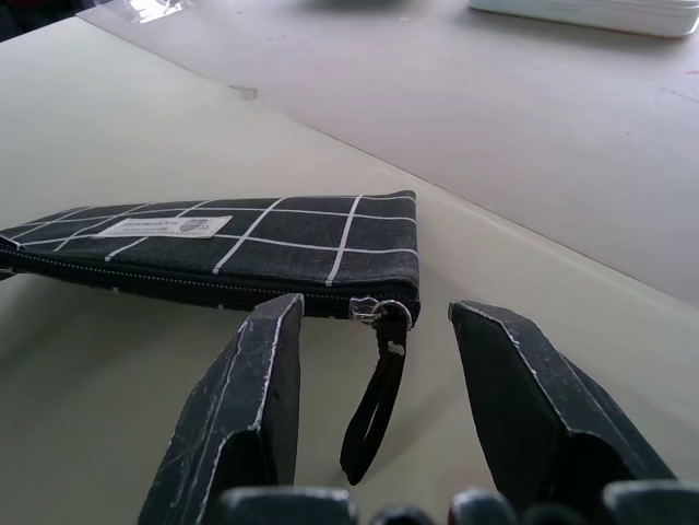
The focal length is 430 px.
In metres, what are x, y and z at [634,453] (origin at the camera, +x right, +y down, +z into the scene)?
(0.038, 0.025, 0.056)

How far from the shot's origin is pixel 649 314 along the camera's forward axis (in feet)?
0.546

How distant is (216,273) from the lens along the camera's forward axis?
0.422ft

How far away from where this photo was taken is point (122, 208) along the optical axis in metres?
0.194

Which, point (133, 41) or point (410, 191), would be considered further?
point (133, 41)

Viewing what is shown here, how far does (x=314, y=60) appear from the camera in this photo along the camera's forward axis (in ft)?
1.134

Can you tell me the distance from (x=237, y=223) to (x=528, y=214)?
0.139 meters

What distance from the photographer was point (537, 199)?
8.54 inches

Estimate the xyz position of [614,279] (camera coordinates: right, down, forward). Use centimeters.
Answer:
(11.3, 0.7, 17.9)

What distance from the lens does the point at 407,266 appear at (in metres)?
0.127

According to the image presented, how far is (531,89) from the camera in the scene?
0.286 m

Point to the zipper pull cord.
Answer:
(369, 416)

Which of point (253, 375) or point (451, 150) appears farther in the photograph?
point (451, 150)

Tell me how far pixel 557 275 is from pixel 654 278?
0.038 m

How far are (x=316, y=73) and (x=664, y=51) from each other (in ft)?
0.808

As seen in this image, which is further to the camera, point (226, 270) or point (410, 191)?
point (410, 191)

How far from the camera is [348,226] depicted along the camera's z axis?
158 mm
